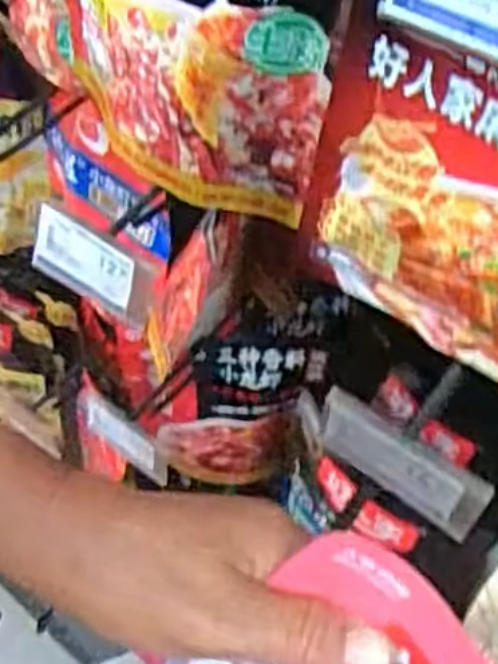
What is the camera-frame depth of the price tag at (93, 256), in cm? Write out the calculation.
Edges: (35, 230), (151, 298)
True span across the line of sight ~ 7.2 cm
Span in the image = sqrt((151 - 35)**2 + (298 - 230)**2) = 134 px
Focal length ~ 930 px
Distance from the camera = focal length * true span / span in the image = 930 * 7.2 / 134 = 50.0 cm
